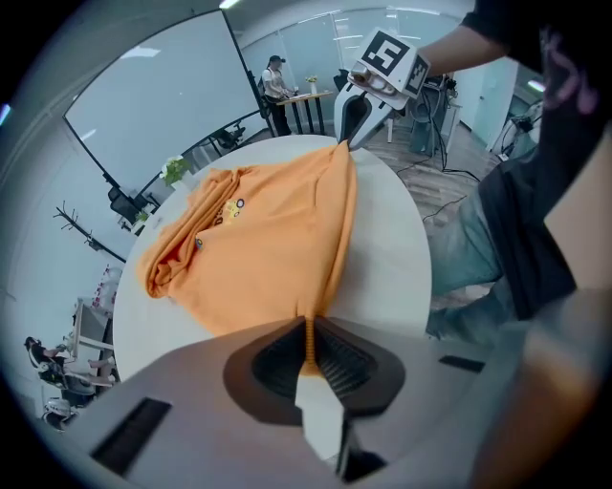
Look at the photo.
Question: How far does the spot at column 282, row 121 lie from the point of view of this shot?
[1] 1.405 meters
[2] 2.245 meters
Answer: [2] 2.245 meters

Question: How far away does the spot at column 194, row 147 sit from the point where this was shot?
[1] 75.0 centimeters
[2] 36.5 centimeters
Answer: [1] 75.0 centimeters

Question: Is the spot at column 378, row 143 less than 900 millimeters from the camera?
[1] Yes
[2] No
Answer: [2] No

